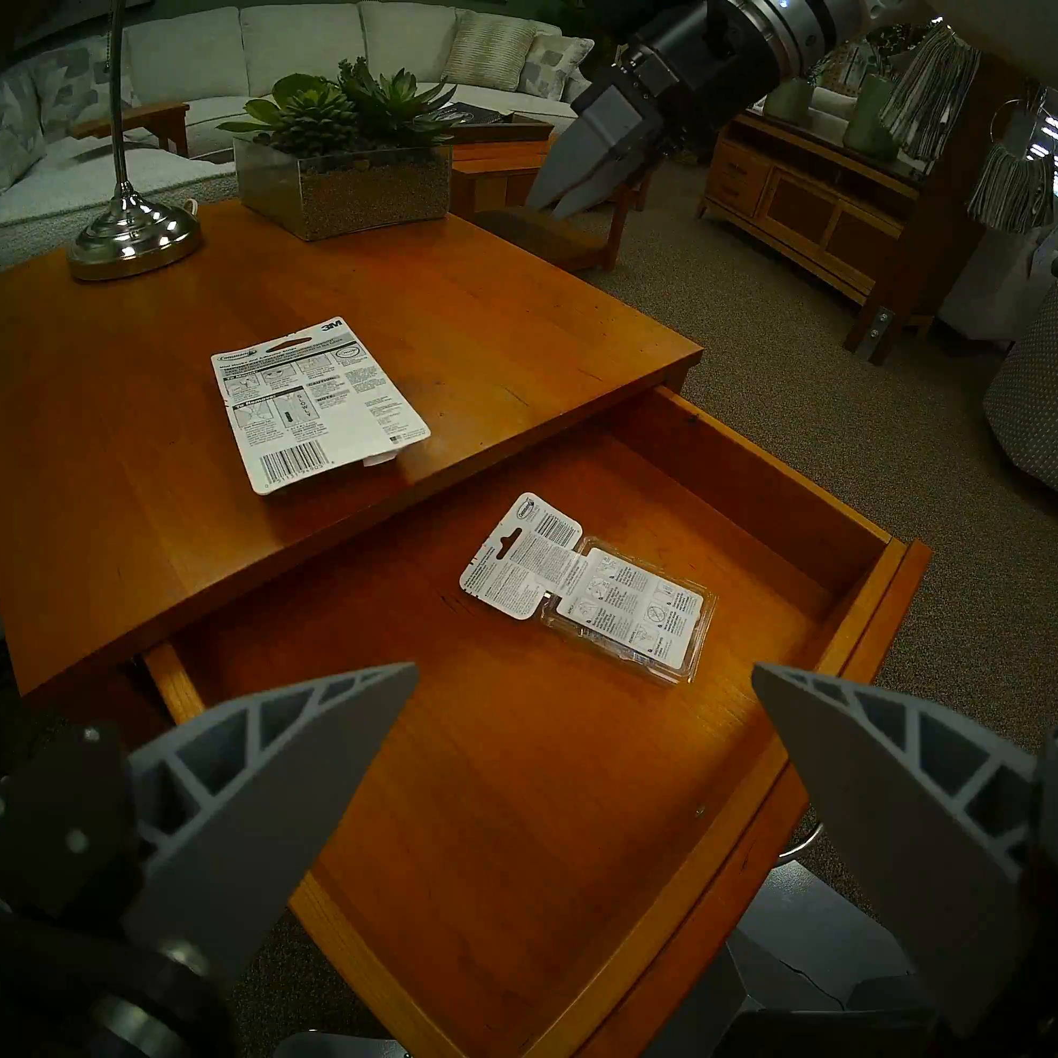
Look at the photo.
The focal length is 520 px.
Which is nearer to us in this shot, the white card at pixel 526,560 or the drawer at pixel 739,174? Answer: white card
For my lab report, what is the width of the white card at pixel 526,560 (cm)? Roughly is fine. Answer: 7
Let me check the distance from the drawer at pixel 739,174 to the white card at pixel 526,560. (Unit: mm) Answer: 3379
